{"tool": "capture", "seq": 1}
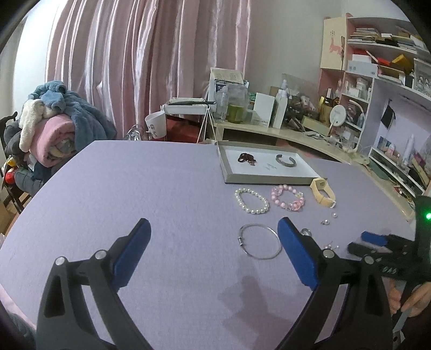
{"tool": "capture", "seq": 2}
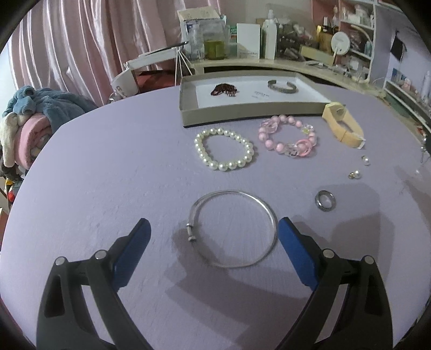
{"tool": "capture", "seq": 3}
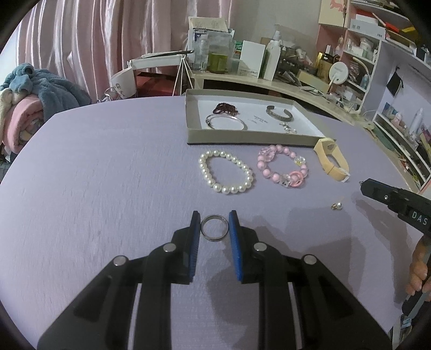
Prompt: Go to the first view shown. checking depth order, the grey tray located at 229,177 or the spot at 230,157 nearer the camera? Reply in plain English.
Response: The grey tray located at 229,177, I think.

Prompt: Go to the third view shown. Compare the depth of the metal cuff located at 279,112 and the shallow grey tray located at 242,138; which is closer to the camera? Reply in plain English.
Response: It looks like the shallow grey tray is nearer.

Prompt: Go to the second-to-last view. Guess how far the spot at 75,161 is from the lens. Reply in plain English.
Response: 20.9cm.

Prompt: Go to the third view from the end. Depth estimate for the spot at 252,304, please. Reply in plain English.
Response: 15.2cm from the camera.

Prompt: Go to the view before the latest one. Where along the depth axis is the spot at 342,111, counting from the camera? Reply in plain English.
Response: Estimated at 19.7cm.

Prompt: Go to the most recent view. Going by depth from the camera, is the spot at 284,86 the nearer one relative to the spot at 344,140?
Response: No.

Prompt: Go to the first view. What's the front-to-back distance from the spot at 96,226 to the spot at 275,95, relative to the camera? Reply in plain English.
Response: Looks like 86.6cm.

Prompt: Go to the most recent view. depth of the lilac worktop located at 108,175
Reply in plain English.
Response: Maybe 18.2cm.

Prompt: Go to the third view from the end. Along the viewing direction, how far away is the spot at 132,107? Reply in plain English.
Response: That's 97.5cm.

